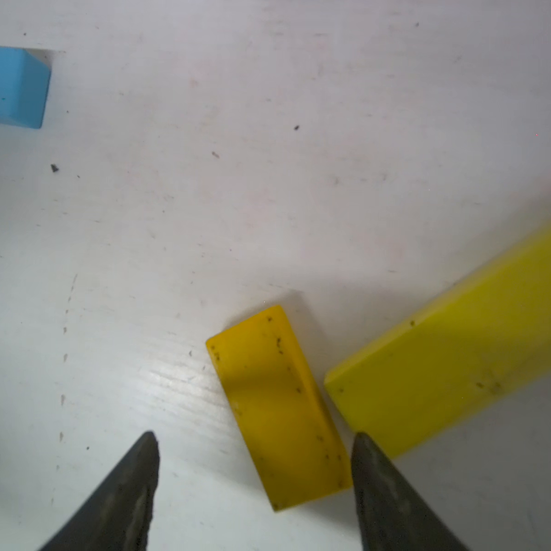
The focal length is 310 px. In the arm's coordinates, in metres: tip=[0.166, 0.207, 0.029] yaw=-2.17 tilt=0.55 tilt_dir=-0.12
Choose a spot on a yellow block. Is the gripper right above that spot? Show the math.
Yellow block: at (272, 391)
Where the gripper would land: (258, 434)
Error right in the image ≈ 0.005 m
Error up in the image ≈ 0.014 m
Image right, in the arm's axes = (cos(yaw), sin(yaw)) = (cos(-2.17), sin(-2.17)) = (-0.564, -0.826)
Image up, in the arm's axes = (-sin(yaw), cos(yaw)) = (0.826, -0.564)
Move = error right × image right + error up × image up = 0.005 × (-0.564, -0.826) + 0.014 × (0.826, -0.564) = (0.009, -0.012) m
Goal = tip + move = (0.166, 0.207) + (0.009, -0.012) = (0.175, 0.195) m
Distance to move = √(0.009² + (-0.012)²) = 0.015 m
Lined up (within 0.02 m)? 0.015 < 0.02, so yes
